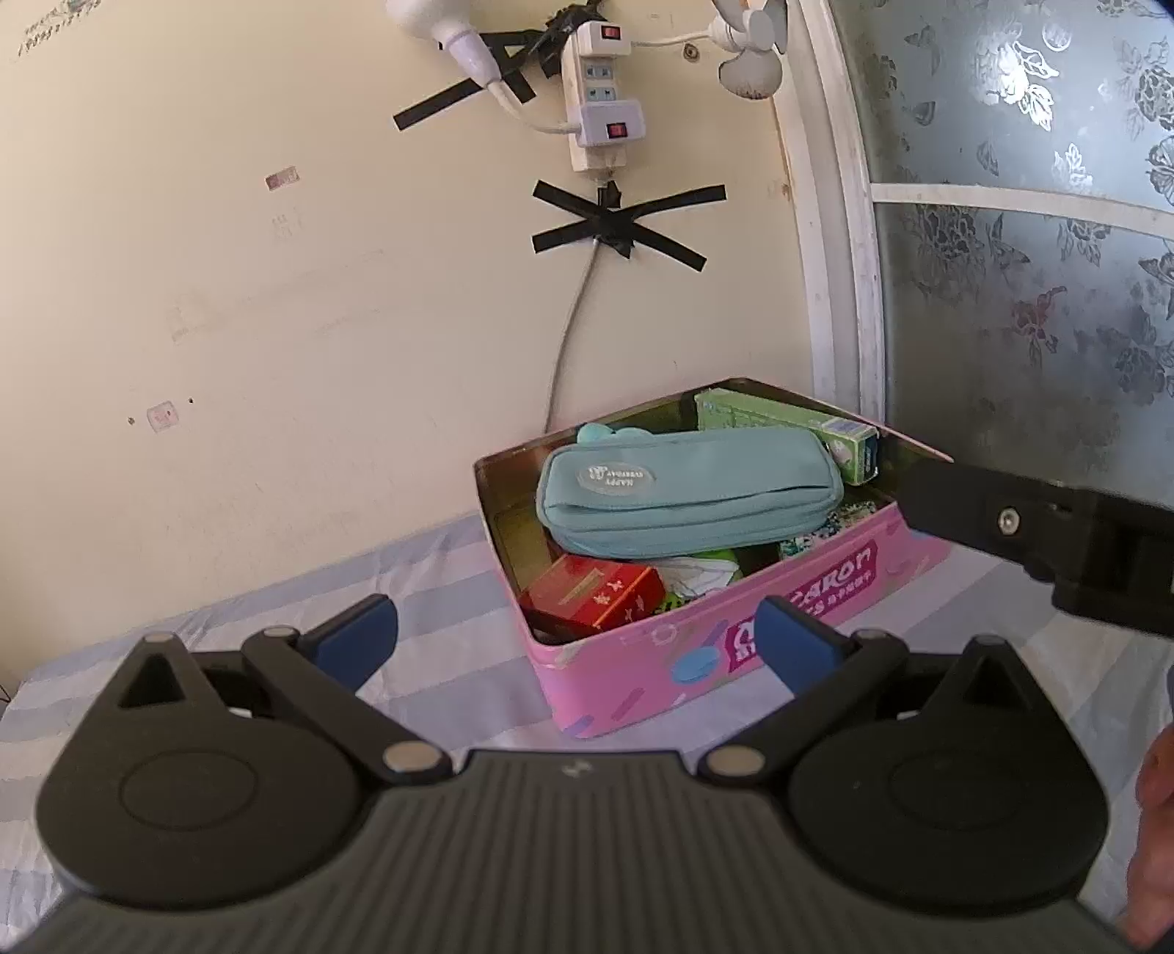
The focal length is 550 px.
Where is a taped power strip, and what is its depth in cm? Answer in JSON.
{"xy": [599, 96], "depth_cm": 42.9}
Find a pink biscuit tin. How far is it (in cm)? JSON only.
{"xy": [646, 661], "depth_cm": 26.3}
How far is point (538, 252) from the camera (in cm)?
50.5
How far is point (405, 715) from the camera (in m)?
0.317
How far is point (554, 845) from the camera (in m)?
0.047
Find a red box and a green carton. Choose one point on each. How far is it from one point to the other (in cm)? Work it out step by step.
Red box: at (595, 595), depth ≈ 32.0 cm
Green carton: at (800, 430), depth ≈ 39.7 cm
Gap across the image ≈ 19.5 cm
Depth gap = 39.7 - 32.0 = 7.7 cm
Total distance = √(gap across the image² + depth gap²) = √(19.5² + 7.7²) = 21.0 cm
